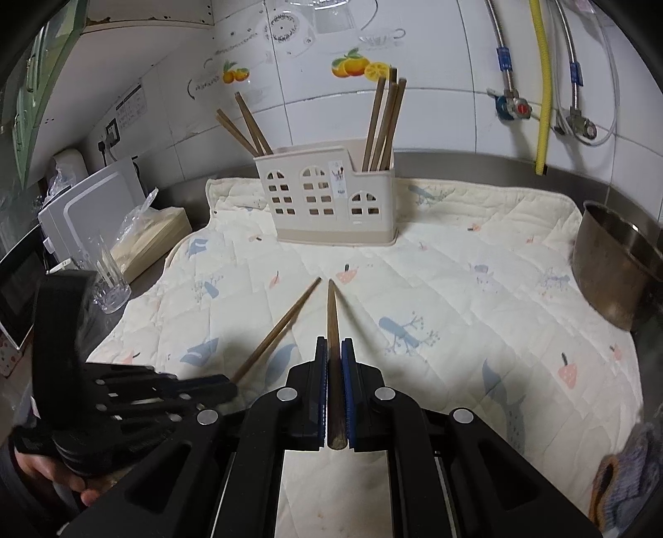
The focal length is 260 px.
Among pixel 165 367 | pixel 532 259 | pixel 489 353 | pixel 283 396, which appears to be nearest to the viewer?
pixel 283 396

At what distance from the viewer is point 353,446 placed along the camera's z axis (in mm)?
64

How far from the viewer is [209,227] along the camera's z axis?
49.5cm

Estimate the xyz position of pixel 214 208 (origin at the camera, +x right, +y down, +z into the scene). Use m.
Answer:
(-0.261, -0.164, 0.515)

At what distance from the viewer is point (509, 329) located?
200mm

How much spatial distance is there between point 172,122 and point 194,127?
0.085m

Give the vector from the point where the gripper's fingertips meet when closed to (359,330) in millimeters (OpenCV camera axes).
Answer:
(26, 10, 108)

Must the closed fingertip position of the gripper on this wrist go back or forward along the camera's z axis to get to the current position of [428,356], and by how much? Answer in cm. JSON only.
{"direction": "forward", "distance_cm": 7.1}

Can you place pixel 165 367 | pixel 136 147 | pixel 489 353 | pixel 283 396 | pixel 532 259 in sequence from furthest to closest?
pixel 136 147, pixel 532 259, pixel 165 367, pixel 489 353, pixel 283 396

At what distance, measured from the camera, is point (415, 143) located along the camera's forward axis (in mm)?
367

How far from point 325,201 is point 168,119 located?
0.507 m

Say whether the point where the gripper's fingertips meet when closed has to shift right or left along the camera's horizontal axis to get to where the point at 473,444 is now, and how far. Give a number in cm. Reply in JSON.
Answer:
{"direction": "right", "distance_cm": 3.6}

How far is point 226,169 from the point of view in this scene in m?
0.488

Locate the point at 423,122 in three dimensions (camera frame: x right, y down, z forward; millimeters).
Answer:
(151, -261, 340)

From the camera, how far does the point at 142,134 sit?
1.576 feet

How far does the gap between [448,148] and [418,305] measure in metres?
0.290

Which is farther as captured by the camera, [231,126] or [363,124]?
[363,124]

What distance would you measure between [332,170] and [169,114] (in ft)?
1.642

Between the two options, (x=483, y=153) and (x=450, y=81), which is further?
(x=483, y=153)

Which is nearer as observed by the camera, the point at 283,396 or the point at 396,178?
the point at 283,396

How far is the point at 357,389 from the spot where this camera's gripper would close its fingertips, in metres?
0.048

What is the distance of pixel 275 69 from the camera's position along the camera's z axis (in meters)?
0.335

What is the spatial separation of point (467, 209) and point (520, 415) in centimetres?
32.7

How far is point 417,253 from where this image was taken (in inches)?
12.74

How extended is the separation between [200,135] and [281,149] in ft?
0.898

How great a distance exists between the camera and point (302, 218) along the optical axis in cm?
36.4

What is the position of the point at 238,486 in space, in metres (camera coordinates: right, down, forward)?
(-0.020, 0.045, 0.040)
